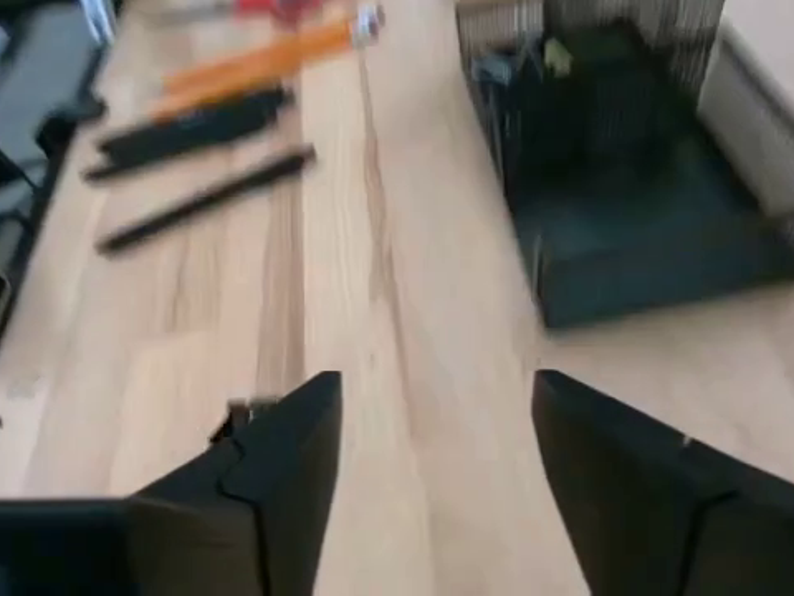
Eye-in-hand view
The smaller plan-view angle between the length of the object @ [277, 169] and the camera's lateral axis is 21 deg.
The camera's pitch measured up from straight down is 36 deg.
